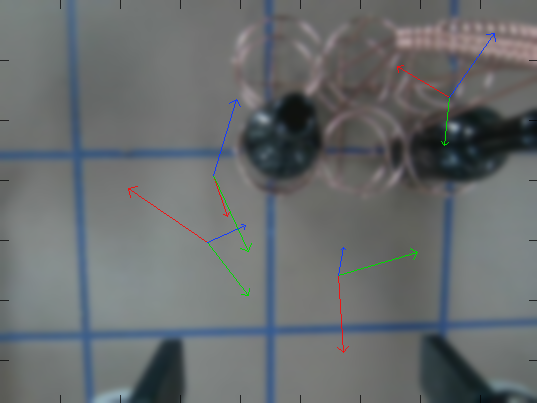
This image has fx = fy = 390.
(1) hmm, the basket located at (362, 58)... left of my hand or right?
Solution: right
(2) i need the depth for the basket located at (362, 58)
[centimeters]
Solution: about 49.6 cm
